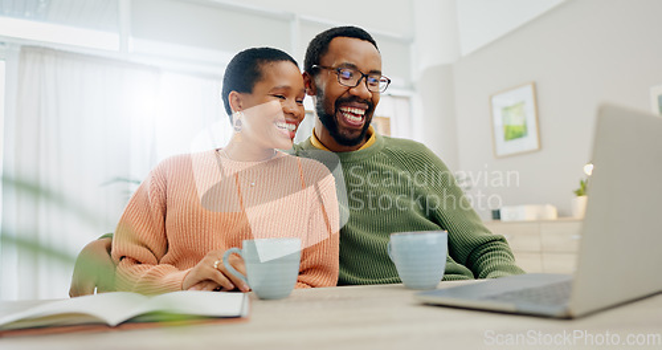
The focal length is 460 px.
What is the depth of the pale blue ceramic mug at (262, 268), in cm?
71.0
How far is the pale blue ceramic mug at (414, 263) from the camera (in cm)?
76.2
